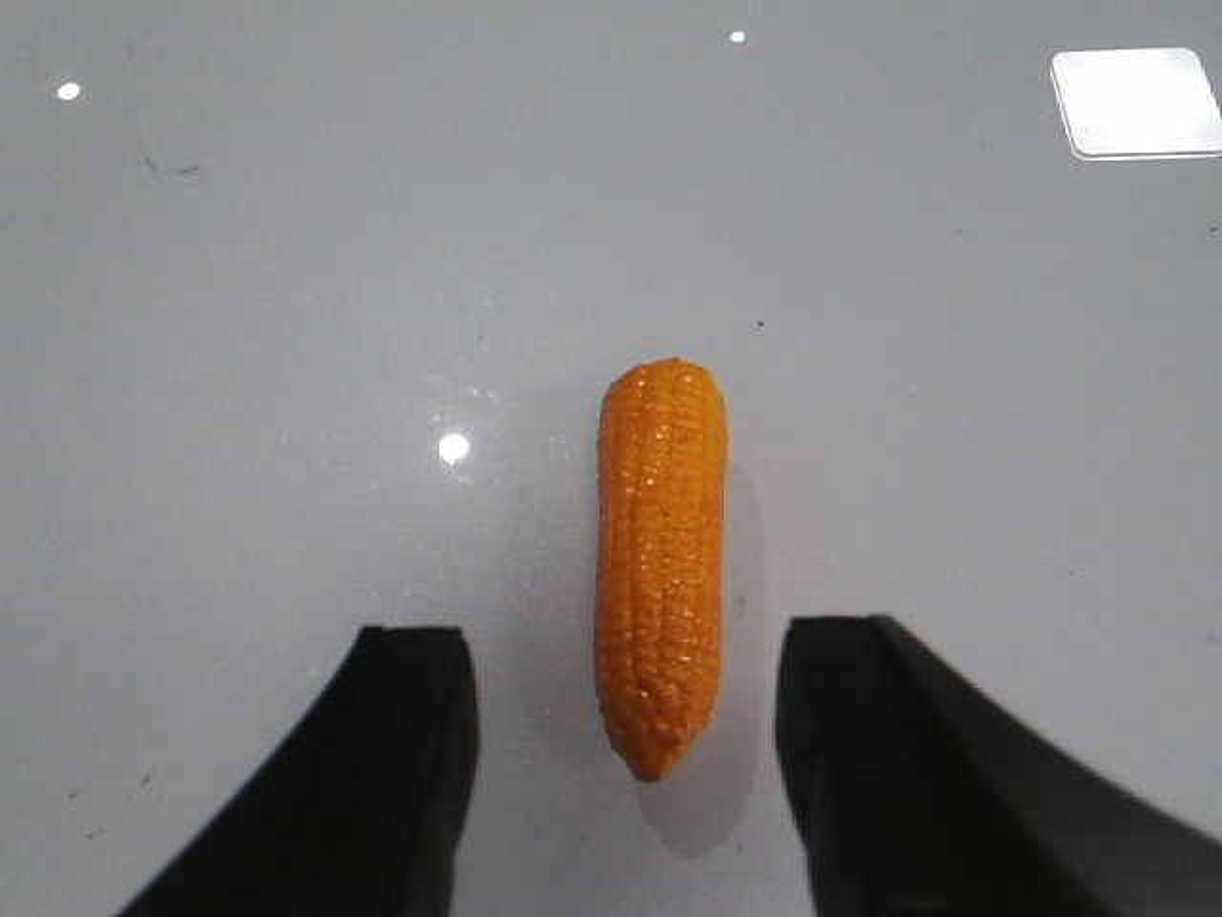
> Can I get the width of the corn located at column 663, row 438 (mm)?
36 millimeters.
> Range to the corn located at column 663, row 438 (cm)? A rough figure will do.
29 centimeters.
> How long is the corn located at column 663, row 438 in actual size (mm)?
127 millimeters.
